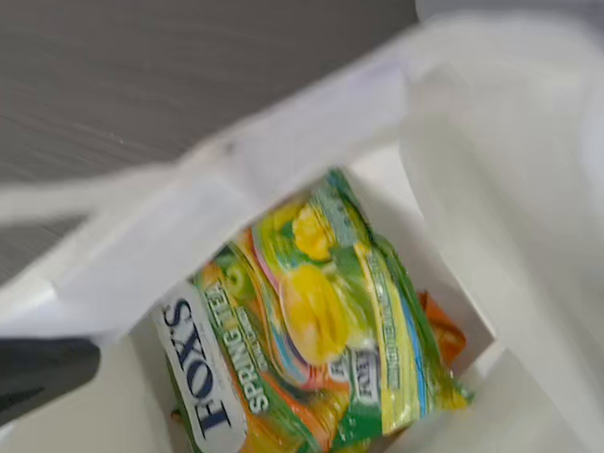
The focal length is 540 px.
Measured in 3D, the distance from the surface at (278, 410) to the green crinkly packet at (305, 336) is 0.043 m.
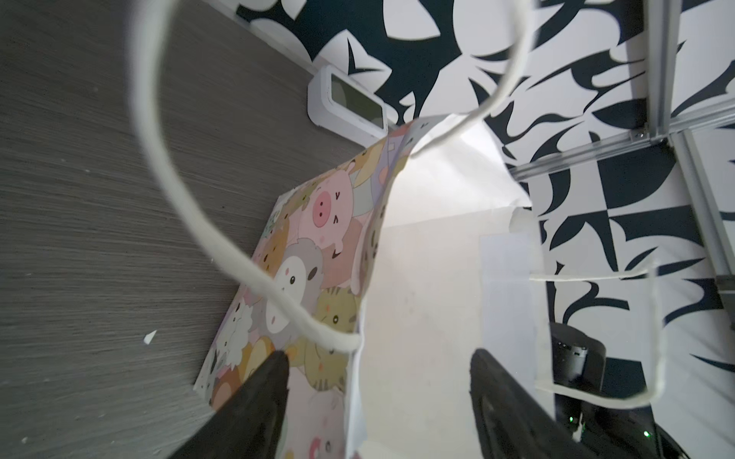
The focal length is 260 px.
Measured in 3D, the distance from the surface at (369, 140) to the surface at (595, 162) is 0.635 m.
